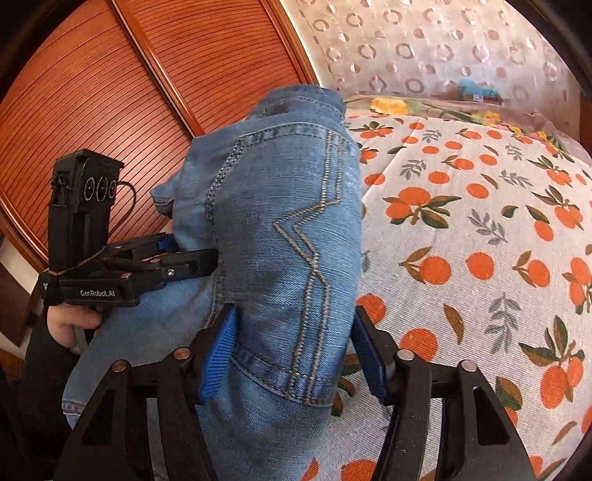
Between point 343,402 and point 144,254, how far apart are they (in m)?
0.194

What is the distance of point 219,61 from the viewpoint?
582 millimetres

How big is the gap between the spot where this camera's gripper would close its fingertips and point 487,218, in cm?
18.8

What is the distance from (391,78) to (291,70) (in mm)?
1022

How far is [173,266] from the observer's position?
0.145 meters

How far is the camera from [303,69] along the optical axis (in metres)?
0.868

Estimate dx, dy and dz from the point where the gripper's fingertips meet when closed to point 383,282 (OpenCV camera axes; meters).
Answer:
(0.064, -0.015, 0.031)

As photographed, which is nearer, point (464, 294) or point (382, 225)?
point (464, 294)

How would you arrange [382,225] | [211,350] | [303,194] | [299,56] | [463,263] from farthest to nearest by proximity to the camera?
1. [299,56]
2. [382,225]
3. [463,263]
4. [303,194]
5. [211,350]

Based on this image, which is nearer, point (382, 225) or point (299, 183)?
point (299, 183)

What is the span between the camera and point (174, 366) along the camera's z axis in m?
0.065

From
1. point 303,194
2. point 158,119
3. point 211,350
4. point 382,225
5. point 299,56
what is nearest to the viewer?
point 211,350

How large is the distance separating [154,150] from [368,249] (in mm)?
673

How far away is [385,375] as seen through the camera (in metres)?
0.067

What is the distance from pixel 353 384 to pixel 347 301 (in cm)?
6.1

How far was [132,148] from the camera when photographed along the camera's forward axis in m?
0.486

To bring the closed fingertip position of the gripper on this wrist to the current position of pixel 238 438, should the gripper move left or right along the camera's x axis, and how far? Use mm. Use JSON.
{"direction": "left", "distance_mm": 28}

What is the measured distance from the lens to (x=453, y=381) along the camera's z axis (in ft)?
0.189

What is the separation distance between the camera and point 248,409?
86mm

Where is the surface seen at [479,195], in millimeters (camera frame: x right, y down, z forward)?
(185, -58, 170)

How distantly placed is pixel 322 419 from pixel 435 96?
78.87 inches

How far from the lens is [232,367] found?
9.8 cm

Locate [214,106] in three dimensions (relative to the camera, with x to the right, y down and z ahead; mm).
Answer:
(-274, -508, 642)

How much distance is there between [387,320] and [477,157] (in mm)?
243

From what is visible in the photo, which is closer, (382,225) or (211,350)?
(211,350)

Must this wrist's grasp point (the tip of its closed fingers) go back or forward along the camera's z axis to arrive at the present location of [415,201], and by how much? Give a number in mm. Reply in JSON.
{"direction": "forward", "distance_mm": 67}

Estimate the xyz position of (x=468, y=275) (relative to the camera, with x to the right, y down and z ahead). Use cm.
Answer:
(12.9, 1.6, 13.4)
